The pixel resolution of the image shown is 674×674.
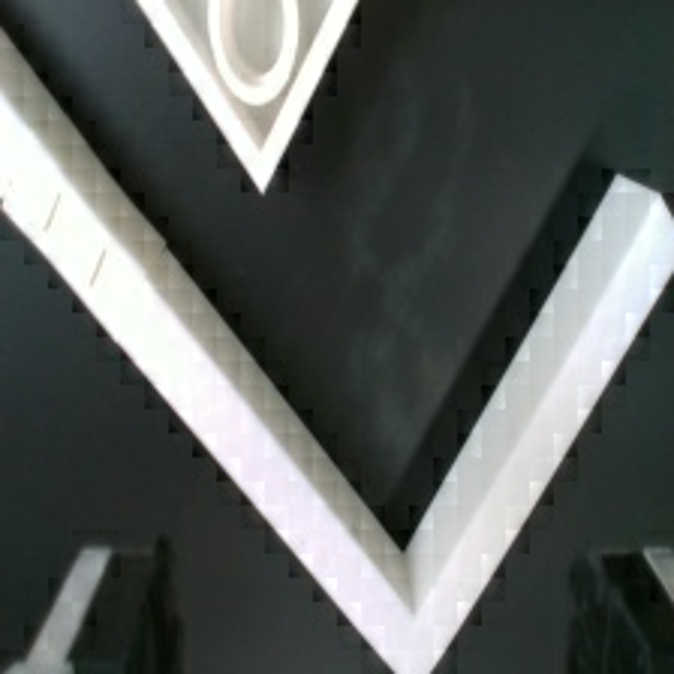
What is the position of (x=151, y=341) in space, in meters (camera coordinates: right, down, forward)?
(-0.078, 0.002, 0.195)

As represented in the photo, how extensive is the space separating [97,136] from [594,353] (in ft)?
0.732

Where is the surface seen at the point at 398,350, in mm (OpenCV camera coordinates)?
(28, 5, 235)

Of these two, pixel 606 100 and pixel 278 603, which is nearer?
pixel 606 100

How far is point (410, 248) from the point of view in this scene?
22.6 centimetres

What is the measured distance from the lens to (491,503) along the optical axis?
0.222 m

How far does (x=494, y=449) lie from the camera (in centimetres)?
22.7

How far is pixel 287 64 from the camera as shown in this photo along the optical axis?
0.177m

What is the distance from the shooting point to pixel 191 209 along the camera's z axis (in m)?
0.215

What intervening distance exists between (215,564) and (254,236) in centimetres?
10.2

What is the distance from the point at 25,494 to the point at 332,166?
6.95 inches

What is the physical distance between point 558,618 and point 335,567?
14.2cm

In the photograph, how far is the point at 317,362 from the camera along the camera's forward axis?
233mm

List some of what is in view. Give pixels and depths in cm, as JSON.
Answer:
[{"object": "wall", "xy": [212, 377], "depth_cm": 20.0}, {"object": "tabletop", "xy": [392, 272], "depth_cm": 22.8}]

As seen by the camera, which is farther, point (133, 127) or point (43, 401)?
point (43, 401)

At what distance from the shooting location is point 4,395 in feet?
0.738

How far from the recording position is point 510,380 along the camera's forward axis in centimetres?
23.6

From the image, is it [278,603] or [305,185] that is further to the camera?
[278,603]
